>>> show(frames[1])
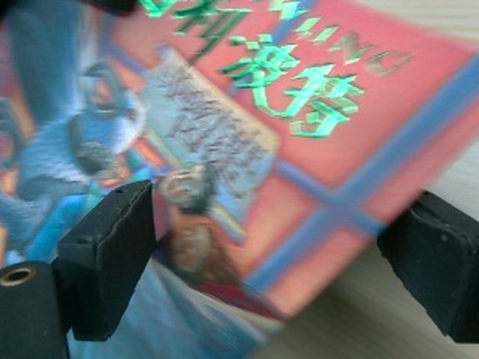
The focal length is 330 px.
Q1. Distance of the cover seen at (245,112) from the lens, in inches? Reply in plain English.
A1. 4.5 in or so.

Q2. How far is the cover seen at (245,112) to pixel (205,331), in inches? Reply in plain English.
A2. Around 2.8 in.

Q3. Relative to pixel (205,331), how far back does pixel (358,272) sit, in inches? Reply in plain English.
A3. It's 1.7 in deeper.

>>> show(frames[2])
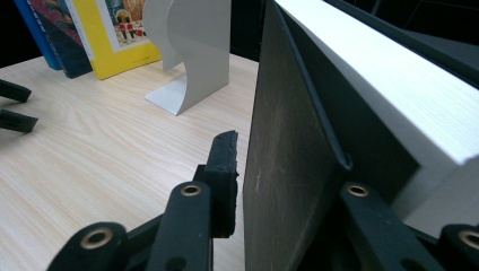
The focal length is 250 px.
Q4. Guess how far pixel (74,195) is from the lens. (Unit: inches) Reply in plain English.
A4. I'd estimate 10.6 in.

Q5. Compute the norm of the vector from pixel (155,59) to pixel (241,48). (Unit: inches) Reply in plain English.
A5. They're about 56.7 in apart.

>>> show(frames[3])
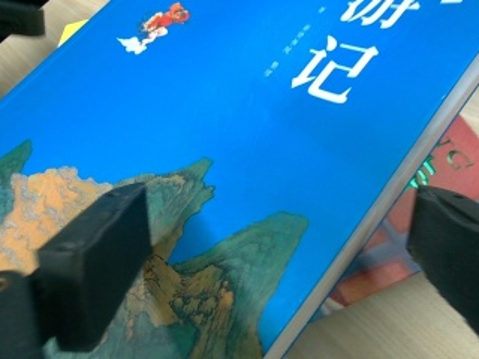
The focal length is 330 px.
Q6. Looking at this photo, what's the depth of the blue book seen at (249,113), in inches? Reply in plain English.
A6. That's 4.8 in.

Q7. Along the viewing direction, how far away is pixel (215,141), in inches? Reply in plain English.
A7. Close to 4.7 in.

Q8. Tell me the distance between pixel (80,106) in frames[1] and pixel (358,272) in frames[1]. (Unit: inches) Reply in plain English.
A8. About 5.5 in apart.

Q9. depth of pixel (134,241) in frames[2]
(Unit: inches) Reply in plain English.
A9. The depth is 2.5 in.

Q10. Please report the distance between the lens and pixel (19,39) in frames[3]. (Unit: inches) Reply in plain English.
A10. Pixel (19,39) in frames[3] sits about 15.1 in away.

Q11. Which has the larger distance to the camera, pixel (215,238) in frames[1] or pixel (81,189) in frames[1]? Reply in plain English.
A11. Probably pixel (81,189) in frames[1].

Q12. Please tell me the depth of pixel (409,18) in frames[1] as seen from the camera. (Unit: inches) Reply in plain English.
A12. It's about 7.2 in away.

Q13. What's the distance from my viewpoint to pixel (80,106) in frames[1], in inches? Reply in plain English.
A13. Around 5.6 in.

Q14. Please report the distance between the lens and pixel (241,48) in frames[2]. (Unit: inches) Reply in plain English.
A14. I'd say 73.4 in.

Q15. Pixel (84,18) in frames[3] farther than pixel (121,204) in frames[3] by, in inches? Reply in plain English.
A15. Around 11.3 in, I think.

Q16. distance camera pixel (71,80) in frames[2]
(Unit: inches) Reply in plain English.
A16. The depth is 17.6 in.

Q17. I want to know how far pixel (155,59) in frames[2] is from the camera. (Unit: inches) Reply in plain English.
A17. 20.7 in, roughly.

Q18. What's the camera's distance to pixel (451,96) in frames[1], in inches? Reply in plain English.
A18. It's roughly 3.5 in from the lens.

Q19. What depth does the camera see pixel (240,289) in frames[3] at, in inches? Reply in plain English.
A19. Pixel (240,289) in frames[3] sits about 3.6 in away.

